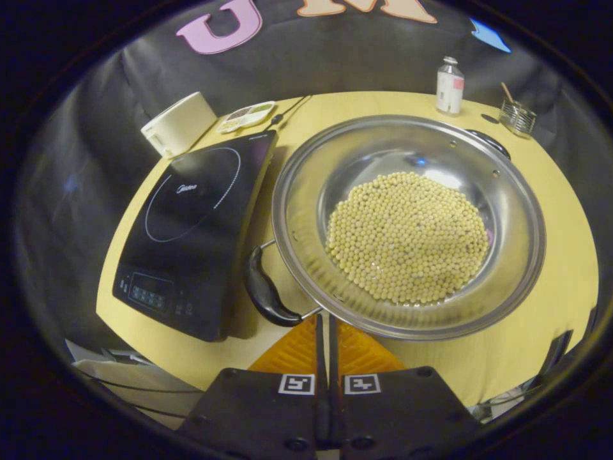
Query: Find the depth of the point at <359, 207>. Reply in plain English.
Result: I'd estimate 9.5 inches.
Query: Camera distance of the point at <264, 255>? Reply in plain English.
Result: Roughly 9.9 inches from the viewpoint.
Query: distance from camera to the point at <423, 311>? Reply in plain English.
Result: I'd say 5.9 inches.
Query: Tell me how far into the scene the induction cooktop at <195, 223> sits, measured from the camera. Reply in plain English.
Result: Looks like 9.3 inches.
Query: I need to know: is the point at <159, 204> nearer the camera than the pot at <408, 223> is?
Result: No
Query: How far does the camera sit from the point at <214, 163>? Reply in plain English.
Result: Maybe 11.7 inches.
